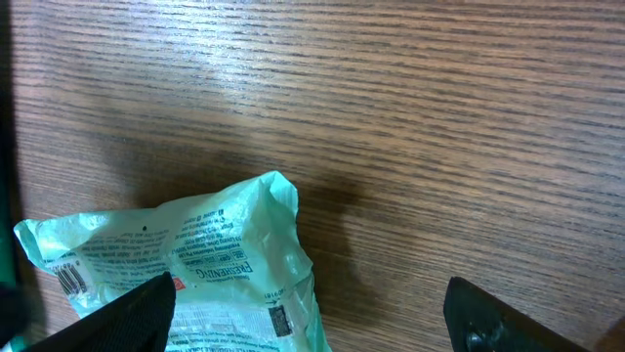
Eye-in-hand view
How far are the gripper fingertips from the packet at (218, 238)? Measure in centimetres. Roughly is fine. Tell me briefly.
The gap between the jaw tips and the packet at (218, 238) is about 3 cm.
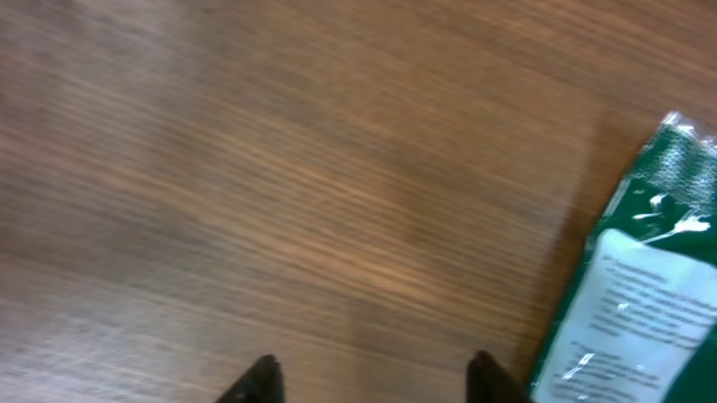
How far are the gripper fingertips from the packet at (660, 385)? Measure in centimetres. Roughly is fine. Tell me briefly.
The gap between the jaw tips and the packet at (660, 385) is about 14 cm.
